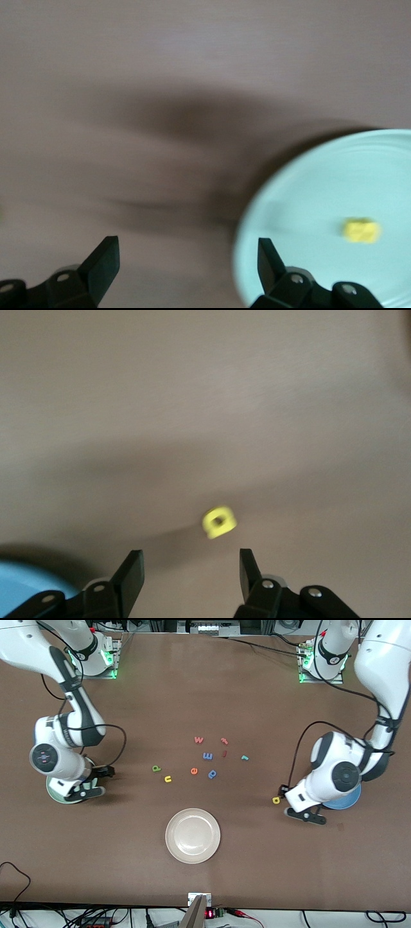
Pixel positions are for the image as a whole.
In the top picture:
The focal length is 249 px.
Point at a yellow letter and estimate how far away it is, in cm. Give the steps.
Position in the image: (362, 230)
Edge pixels: (361, 242), (362, 218)
Span in pixels = sqrt((362 - 361)^2 + (242 - 218)^2) = 24 px
Physical span: about 1.9 cm
Depth = focal length * physical span / span in pixels = 249 * 1.9 / 24 = 19.7 cm
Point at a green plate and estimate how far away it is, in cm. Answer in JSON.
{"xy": [322, 192], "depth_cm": 19.4}
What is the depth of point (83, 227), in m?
0.21
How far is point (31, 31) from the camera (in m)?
0.17
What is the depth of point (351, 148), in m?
0.18
